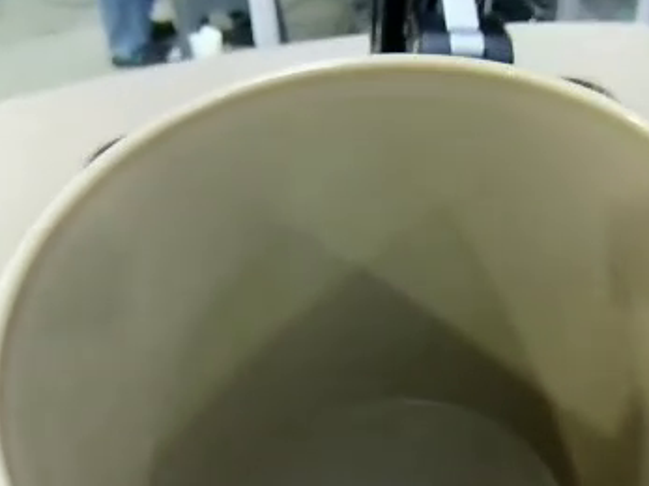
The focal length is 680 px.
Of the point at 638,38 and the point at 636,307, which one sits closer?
the point at 636,307

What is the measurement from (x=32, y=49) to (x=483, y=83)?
2.87m

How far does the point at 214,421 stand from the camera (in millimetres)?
134

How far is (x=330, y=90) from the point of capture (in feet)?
0.37

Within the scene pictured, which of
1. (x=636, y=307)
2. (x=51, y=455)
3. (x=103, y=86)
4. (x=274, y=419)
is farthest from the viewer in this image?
(x=103, y=86)

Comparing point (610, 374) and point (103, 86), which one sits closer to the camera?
point (610, 374)

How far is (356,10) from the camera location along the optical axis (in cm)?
236.3

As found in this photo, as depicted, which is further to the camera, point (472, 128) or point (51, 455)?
point (472, 128)

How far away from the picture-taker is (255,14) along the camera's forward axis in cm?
179.6

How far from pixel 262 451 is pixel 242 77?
0.34 meters

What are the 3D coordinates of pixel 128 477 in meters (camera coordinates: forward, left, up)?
(0.107, 0.034, -0.039)

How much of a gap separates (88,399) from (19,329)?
19 mm

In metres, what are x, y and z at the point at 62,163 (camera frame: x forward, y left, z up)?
(0.388, 0.157, 0.050)

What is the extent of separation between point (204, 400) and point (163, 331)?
21 millimetres

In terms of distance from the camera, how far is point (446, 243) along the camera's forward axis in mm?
129

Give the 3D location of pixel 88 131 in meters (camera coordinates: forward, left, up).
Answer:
(0.410, 0.148, 0.073)

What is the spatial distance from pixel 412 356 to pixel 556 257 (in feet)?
0.14

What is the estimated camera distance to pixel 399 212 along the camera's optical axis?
12.7 centimetres

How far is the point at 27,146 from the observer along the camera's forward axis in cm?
40.6

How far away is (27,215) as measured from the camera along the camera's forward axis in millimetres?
356

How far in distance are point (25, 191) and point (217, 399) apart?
0.29 meters

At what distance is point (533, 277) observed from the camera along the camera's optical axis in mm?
124

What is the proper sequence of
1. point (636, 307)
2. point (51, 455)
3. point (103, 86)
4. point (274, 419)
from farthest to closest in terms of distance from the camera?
1. point (103, 86)
2. point (274, 419)
3. point (636, 307)
4. point (51, 455)
